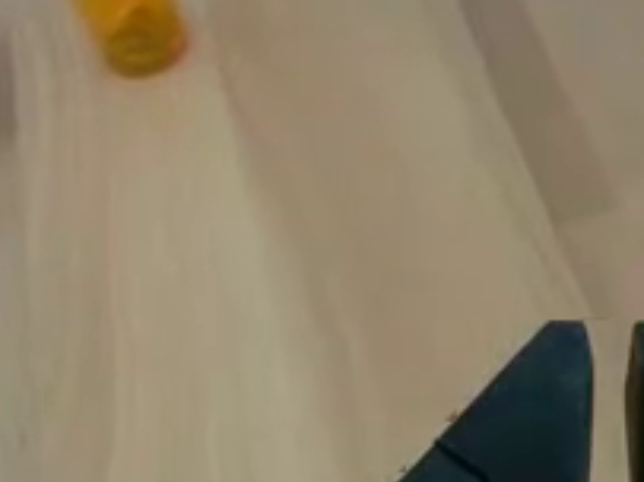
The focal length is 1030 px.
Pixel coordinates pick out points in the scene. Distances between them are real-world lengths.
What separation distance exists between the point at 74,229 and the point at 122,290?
0.038 metres

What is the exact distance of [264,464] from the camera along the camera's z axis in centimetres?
36.2

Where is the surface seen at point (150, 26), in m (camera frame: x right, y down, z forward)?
(-0.070, -0.091, 0.454)

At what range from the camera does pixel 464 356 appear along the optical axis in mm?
371

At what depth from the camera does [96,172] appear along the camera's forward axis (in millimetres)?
447

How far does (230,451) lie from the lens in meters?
0.368

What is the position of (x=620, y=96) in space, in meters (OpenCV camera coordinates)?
(0.146, -0.070, 0.483)

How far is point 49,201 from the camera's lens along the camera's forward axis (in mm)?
444

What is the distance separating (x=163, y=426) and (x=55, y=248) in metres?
0.094

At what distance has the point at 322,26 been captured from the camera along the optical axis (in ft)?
1.560

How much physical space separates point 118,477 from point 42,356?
6.0 cm

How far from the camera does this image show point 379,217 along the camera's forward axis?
1.347 ft

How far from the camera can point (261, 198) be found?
1.396 feet

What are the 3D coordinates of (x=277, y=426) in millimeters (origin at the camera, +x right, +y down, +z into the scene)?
(-13, 64, 369)

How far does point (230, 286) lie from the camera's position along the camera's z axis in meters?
0.405

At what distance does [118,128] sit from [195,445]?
0.502ft
